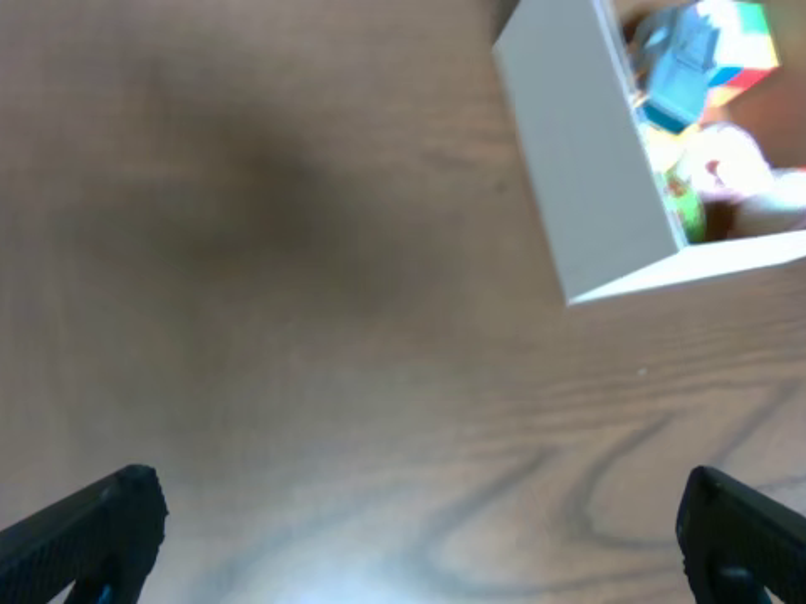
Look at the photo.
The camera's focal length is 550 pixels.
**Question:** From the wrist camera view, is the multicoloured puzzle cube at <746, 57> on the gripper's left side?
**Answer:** no

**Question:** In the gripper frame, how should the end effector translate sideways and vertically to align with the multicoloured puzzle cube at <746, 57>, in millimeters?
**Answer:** 221 mm to the right; 61 mm up

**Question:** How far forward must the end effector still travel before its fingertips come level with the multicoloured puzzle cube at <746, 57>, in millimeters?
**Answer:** 322 mm

